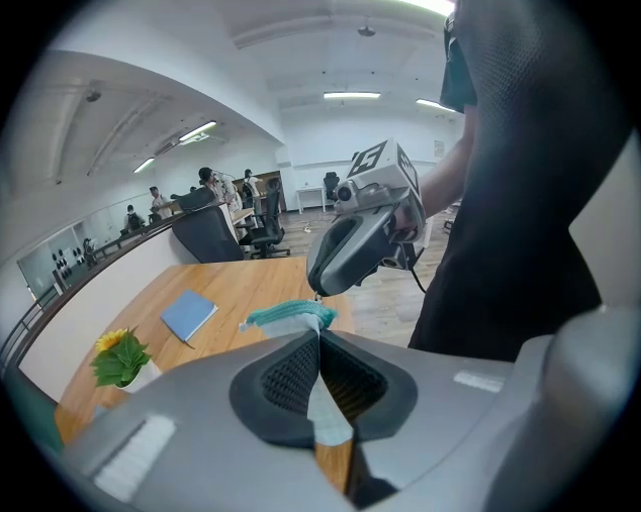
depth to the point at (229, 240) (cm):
117.9
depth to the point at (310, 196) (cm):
461.7
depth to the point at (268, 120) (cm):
252.5
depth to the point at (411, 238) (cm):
15.6
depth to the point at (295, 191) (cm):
453.3
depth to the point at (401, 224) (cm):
15.7
